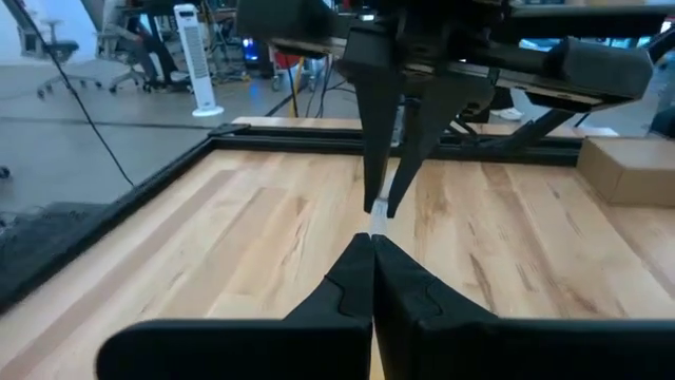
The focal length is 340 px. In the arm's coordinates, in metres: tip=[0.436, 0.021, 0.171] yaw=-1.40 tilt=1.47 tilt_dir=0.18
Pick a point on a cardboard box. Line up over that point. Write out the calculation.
Cardboard box: at (624, 165)
Spot straight below the gripper: below the picture
Gap right in the picture ≈ 0.324 m
Gap up in the picture ≈ 0.289 m
Picture right, in the arm's axes = (cos(yaw), sin(yaw)) = (cos(-1.40), sin(-1.40)) = (0.170, -0.985)
Picture up, in the arm's axes = (-sin(yaw), cos(yaw)) = (0.985, 0.170)
Move = gap right * picture right + gap up * picture up = 0.324 * (0.170, -0.985) + 0.289 * (0.985, 0.170) = (0.340, -0.270) m
Target = tip + move = (0.436, 0.021) + (0.340, -0.270) = (0.776, -0.249) m
Length of the move = sqrt(0.340^2 + (-0.270)^2) = 0.434 m
Lined up before the move (within 0.02 m)? 0.434 >= 0.02, so no
